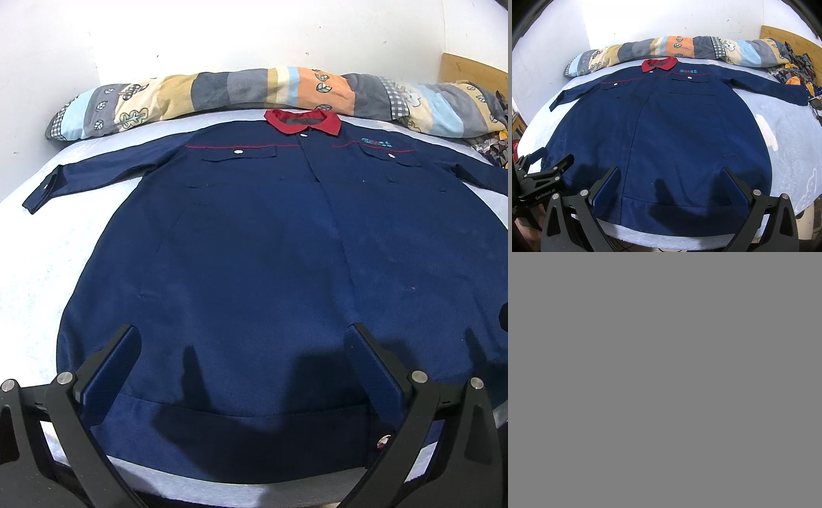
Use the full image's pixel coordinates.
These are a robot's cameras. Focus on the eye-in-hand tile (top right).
Prompt: camera to the long patchwork quilt roll at (686, 48) distance pls
(in millimetres) Digits only.
Response: 522

Prompt: Depth of point (712, 173) from the viewer in millimetres? Digits only.
Response: 167

Prompt: In this picture, how far from the camera is point (663, 45) in millimetres? Digits only.
Response: 533

